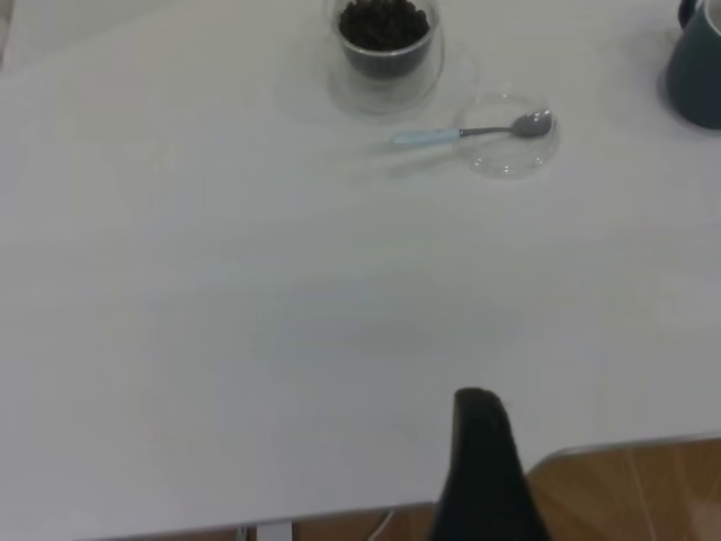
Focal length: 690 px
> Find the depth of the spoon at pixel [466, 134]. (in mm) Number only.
590
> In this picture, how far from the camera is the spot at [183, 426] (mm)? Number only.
494
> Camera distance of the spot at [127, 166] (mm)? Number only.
601
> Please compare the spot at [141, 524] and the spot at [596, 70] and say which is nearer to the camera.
spot at [141, 524]
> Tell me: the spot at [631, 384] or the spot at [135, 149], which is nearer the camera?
spot at [631, 384]
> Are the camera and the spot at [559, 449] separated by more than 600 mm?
No.
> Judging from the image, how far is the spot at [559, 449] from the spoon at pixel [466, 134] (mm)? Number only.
271
